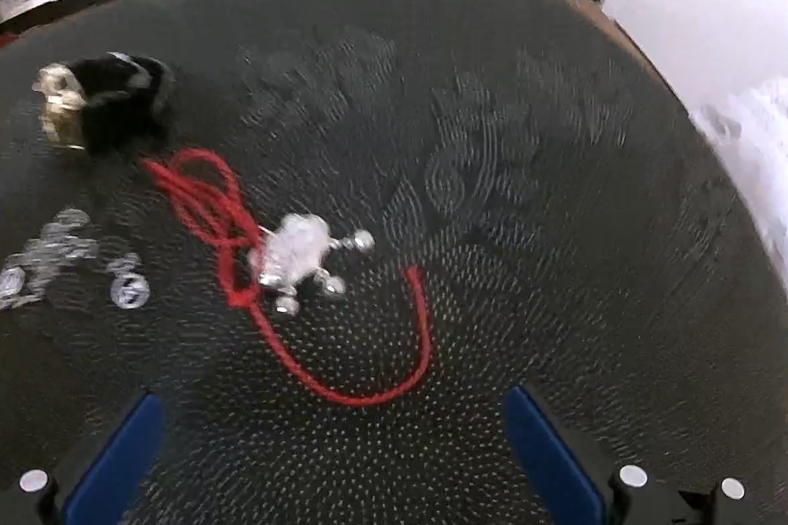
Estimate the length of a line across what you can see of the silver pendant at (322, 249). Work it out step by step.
True size ≈ 4.4 cm
Opposite edges: (255, 279), (366, 231)
Size in pixels = √((366 - 255)² + (279 - 231)²) = 121 px
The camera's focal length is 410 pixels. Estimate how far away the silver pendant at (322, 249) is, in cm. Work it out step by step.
Distance = focal length · true size / size in pixels = 410 · 4.4 / 121 = 14.9 cm
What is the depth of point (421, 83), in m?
0.193
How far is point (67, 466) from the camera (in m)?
0.070
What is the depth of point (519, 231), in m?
0.154
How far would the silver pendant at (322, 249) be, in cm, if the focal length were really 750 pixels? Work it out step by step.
Distance = focal length · true size / size in pixels = 750 · 4.4 / 121 = 27.3 cm
